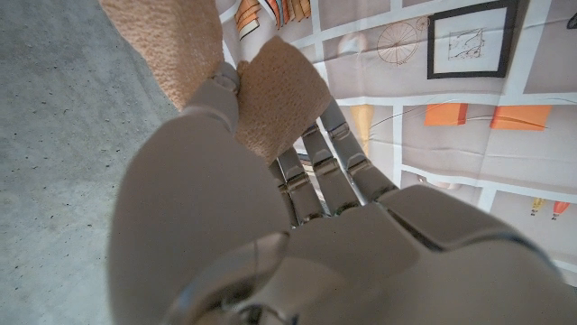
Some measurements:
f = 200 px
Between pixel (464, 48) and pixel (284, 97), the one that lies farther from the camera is pixel (464, 48).
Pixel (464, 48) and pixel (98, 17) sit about 943mm from each other.
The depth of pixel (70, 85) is 588mm.
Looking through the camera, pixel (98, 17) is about 617mm away.
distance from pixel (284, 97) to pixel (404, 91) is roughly 386mm
